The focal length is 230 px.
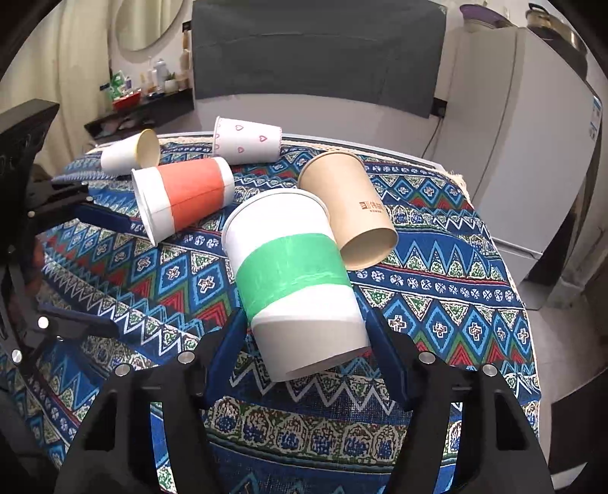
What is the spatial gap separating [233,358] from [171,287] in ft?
0.337

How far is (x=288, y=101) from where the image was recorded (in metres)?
0.891

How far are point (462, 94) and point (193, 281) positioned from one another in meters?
1.027

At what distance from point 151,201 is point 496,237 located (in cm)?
88.8

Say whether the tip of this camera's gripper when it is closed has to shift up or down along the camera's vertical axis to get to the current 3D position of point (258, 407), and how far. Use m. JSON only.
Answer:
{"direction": "down", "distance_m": 0.049}

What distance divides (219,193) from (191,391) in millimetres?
176

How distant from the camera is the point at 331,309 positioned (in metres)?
0.097

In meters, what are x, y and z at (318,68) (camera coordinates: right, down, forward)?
(0.065, -0.771, 0.758)

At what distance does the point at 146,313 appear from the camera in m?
0.142

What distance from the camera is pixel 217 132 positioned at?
25.0 cm

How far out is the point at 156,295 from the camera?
6.04 inches

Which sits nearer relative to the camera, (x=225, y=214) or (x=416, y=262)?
(x=416, y=262)

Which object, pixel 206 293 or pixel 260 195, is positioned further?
pixel 206 293

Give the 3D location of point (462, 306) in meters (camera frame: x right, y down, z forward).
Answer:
(0.134, 0.045, 0.159)

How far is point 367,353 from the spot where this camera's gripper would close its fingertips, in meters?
0.049

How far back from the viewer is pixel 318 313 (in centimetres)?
9.5

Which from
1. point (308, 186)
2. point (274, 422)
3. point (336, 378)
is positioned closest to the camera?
point (274, 422)

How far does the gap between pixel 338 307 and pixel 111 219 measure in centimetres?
19.0

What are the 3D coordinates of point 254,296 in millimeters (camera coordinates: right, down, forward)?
(-22, 20, 106)

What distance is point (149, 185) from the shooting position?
0.150 m

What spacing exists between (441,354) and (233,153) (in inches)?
12.03

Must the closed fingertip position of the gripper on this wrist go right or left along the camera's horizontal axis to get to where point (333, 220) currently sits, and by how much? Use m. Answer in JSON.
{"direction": "right", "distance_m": 0.020}

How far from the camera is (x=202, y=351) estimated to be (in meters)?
0.078

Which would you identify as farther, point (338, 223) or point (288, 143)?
point (288, 143)

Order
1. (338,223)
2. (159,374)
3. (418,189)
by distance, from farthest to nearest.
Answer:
1. (418,189)
2. (338,223)
3. (159,374)

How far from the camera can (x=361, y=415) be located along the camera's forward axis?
4.18 inches

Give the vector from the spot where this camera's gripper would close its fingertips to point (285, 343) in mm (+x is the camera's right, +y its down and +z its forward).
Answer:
(-8, 2, -36)
